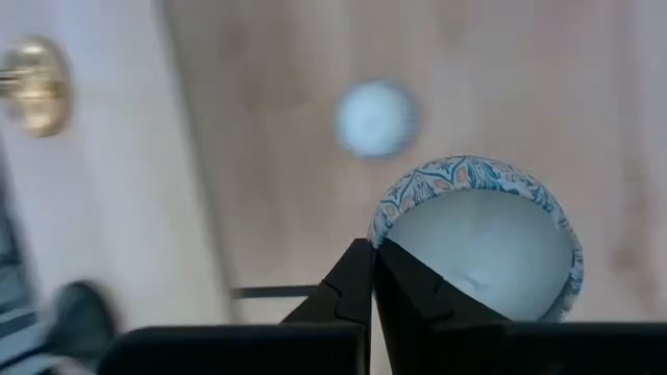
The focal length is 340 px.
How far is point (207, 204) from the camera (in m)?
0.193
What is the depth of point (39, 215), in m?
0.252
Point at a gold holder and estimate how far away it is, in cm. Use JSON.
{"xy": [33, 76], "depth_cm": 21.5}
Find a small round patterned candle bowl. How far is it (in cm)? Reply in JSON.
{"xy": [469, 213], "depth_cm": 10.8}
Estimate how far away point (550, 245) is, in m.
0.107
